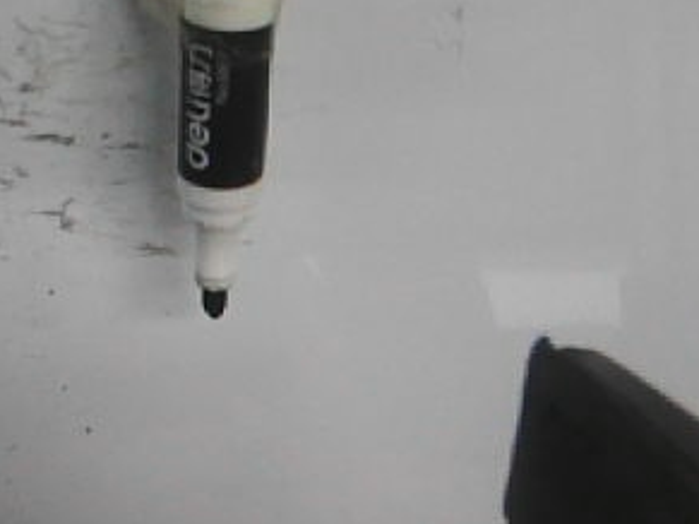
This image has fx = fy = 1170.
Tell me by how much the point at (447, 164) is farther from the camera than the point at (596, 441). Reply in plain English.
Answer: Along the viewing axis, the point at (447, 164) lies beyond the point at (596, 441) by 12.5 cm.
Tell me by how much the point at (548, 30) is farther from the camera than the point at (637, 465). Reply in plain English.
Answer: Along the viewing axis, the point at (548, 30) lies beyond the point at (637, 465) by 11.6 cm.
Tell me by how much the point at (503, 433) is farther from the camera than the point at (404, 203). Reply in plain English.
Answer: Along the viewing axis, the point at (503, 433) lies beyond the point at (404, 203) by 3.7 cm.
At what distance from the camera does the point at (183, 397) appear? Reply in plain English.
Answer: From the lens, the point at (183, 397) is about 24.8 cm away.
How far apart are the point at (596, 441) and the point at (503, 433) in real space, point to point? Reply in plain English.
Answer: From the point at (596, 441) to the point at (503, 433) it is 16.7 cm.
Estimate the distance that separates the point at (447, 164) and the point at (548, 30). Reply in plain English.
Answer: The real-world distance between the point at (447, 164) and the point at (548, 30) is approximately 3.1 cm.
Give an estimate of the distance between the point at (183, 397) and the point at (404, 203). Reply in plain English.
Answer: The 3D distance between the point at (183, 397) and the point at (404, 203) comes to 6.3 cm.
